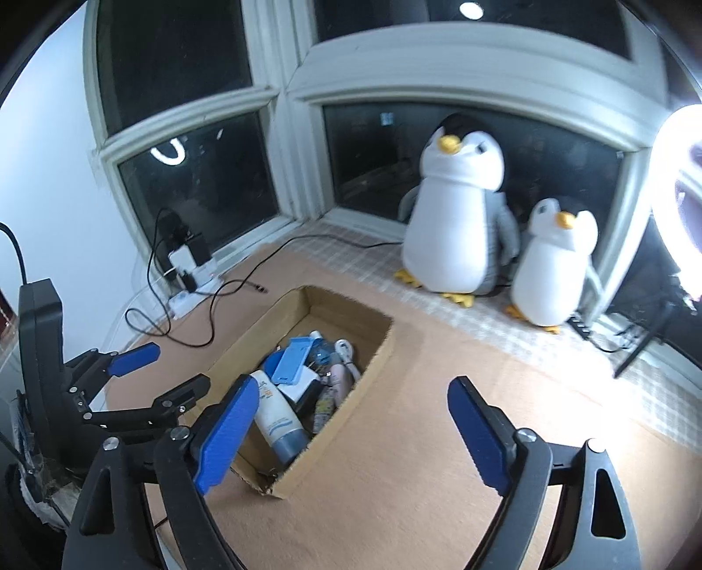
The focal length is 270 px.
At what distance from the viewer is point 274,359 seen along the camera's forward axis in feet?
1.22

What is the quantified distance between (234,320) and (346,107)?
0.51 m

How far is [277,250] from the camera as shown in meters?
0.62

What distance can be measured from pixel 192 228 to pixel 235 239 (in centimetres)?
12.5

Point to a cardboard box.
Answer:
(373, 350)

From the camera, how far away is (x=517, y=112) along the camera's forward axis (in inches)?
10.98

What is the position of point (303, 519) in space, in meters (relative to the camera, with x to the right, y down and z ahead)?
(-0.053, 0.234, 0.226)

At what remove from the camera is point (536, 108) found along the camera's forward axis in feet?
0.78

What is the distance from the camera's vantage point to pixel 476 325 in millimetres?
401

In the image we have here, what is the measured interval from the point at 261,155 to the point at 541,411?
0.77m

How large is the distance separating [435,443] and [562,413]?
19.1 centimetres

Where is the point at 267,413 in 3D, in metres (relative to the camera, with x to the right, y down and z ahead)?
(-0.099, 0.127, 0.291)

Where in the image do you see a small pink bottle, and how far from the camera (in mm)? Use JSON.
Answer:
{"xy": [340, 379], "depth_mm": 324}

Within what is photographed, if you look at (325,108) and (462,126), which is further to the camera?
(325,108)

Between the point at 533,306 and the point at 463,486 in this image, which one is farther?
the point at 533,306

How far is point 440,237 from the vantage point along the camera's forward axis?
392mm

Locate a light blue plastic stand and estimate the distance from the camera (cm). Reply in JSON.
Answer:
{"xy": [289, 361], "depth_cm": 35.3}

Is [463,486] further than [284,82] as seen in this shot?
No

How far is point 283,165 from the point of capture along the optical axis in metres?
0.60

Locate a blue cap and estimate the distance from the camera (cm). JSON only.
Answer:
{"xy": [292, 445], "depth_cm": 26.0}

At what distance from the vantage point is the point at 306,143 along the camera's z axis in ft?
1.87
